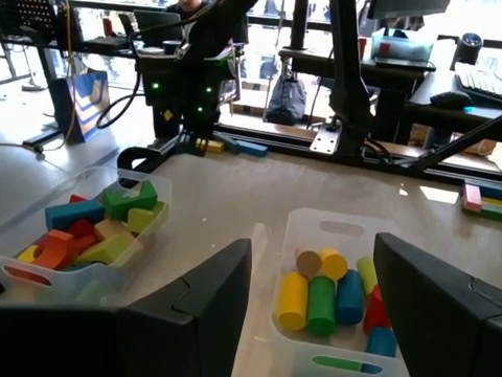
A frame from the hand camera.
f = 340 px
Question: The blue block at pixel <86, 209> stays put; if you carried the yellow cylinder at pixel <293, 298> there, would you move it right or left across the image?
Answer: Left

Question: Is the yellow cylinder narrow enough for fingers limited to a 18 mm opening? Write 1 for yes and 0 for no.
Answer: 0

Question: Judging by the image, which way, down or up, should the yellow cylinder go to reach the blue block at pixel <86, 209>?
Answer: Up

